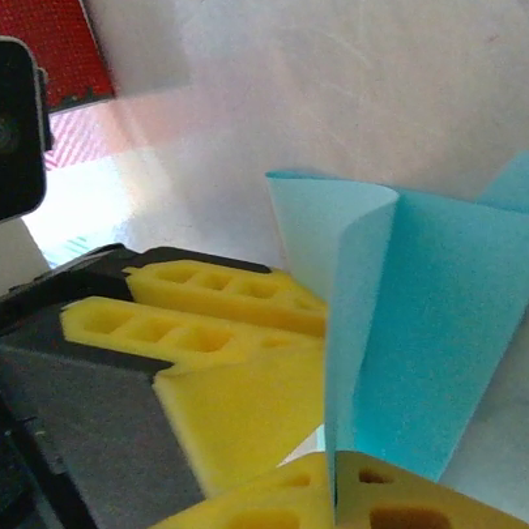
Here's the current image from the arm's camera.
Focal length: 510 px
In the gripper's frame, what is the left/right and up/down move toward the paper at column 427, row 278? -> right: 1.7 centimetres and up: 3.3 centimetres
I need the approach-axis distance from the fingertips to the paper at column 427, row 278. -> 1.6 centimetres
